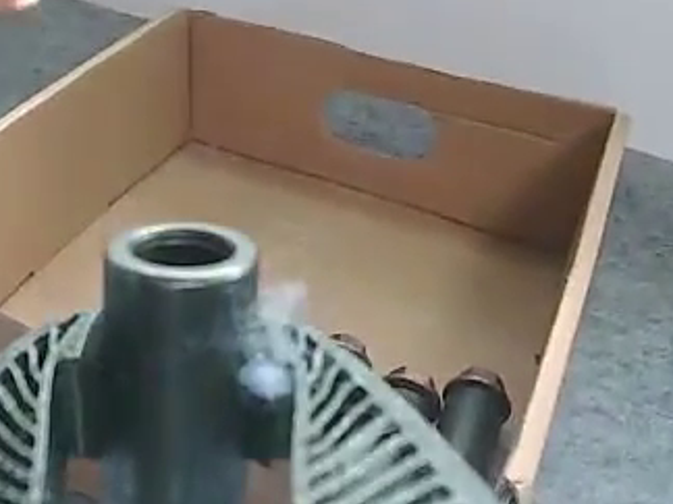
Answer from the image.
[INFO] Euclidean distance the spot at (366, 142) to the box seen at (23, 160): 6.4 inches
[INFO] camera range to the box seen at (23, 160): 12.5 inches
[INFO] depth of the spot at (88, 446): 4.5 inches
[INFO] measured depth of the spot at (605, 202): 11.6 inches
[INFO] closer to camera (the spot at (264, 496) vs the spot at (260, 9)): the spot at (264, 496)
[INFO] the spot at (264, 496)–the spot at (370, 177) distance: 8.0 inches
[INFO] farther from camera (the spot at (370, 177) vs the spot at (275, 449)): the spot at (370, 177)
